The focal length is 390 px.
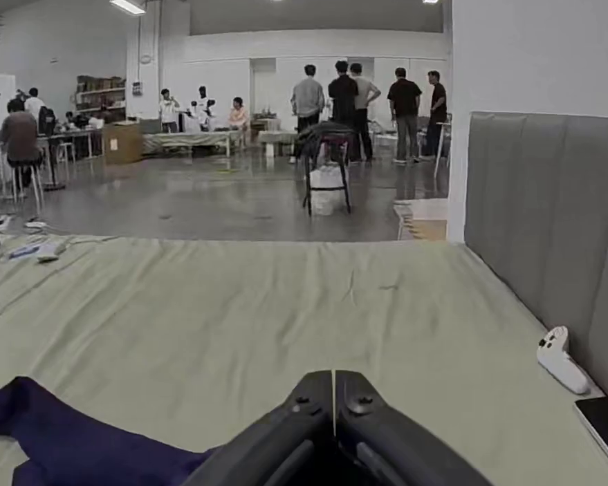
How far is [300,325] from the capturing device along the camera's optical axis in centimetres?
69.3

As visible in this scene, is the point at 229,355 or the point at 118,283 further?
the point at 118,283

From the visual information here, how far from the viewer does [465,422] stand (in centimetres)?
44.0

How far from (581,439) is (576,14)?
678 mm

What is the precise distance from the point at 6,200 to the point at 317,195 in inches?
156.70

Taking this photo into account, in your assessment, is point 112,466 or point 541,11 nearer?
point 112,466

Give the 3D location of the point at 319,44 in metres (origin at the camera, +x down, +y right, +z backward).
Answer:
(-3.764, 0.246, -6.837)

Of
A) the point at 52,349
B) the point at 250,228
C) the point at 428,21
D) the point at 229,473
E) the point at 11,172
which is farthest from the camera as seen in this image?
the point at 428,21

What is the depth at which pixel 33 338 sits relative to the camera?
1.999ft

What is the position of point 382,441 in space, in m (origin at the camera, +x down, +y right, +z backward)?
(0.043, 0.016, -0.077)

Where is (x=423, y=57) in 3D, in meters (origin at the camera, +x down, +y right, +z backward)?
(-3.476, 2.232, -6.604)

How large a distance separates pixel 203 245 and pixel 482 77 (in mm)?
978

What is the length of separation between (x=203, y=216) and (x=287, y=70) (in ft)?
15.40

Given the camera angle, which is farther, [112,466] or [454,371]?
[454,371]

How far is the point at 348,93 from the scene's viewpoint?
600.9 cm

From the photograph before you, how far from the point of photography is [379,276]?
2.930 ft

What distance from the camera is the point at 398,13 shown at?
670.2cm

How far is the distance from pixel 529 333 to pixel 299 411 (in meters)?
0.67

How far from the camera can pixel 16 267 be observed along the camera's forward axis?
0.91 metres

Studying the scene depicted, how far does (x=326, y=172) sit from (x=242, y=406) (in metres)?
2.85

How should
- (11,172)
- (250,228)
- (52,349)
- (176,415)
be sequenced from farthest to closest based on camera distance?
(11,172) → (250,228) → (52,349) → (176,415)

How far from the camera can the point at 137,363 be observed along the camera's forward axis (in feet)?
1.90

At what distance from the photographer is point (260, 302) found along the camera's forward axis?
783 millimetres
